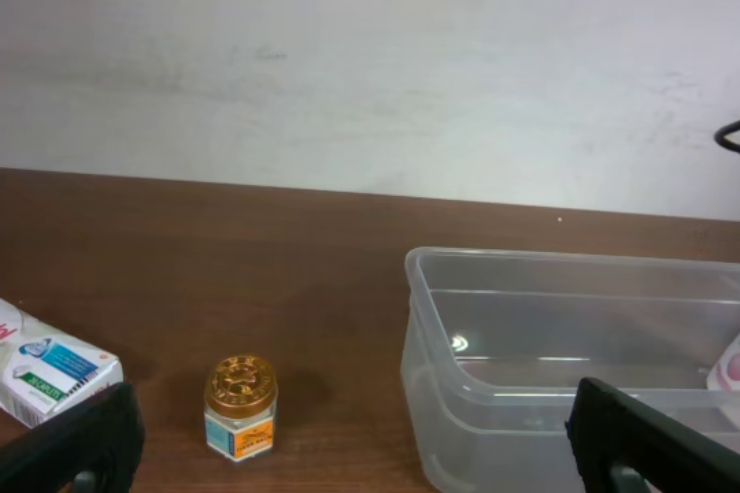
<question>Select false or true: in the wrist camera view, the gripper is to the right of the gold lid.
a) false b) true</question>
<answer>b)</answer>
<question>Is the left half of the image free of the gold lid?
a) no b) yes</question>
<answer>a)</answer>
